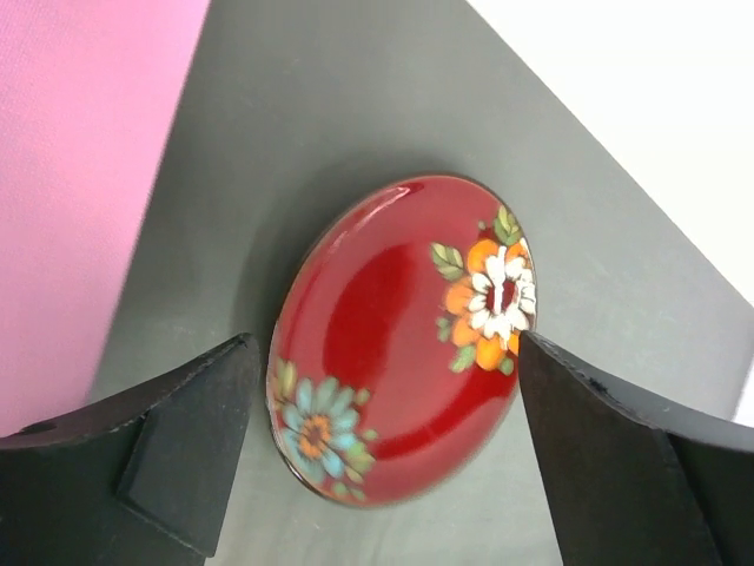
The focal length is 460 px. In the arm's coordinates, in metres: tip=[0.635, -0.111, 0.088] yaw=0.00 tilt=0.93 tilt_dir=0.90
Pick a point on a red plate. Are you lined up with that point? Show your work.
Red plate: at (412, 301)
Where the gripper would land if lowered straight down: (321, 318)
Gap right in the image ≈ 0.051 m
Gap up in the image ≈ -0.002 m
Image right, in the arm's axes = (cos(yaw), sin(yaw)) = (cos(0.00), sin(0.00)) = (1.000, 0.000)
Image up, in the arm's axes = (-sin(yaw), cos(yaw)) = (0.000, 1.000)
Move = gap right × image right + gap up × image up = 0.051 × (1.000, 0.000) + (-0.002) × (0.000, 1.000) = (0.051, -0.002) m
Target = tip + move = (0.635, -0.111) + (0.051, -0.002) = (0.686, -0.113) m
Length of the move = √(0.051² + (-0.002)²) = 0.051 m
Lined up (within 0.02 m)? 0.051 ≥ 0.02, so no
